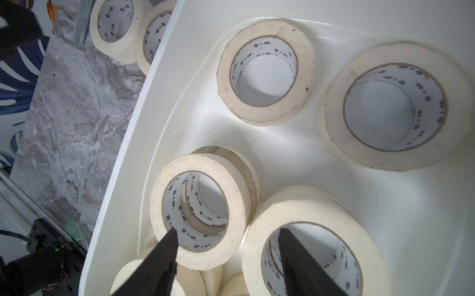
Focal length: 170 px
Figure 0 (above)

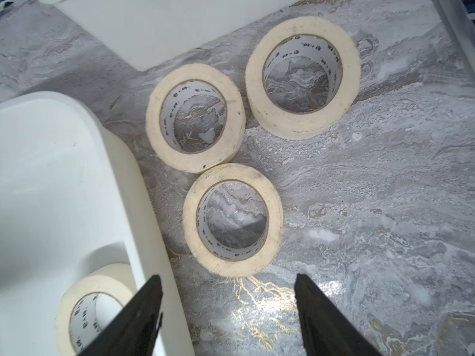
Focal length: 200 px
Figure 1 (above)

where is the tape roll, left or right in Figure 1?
right
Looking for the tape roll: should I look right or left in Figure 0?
right
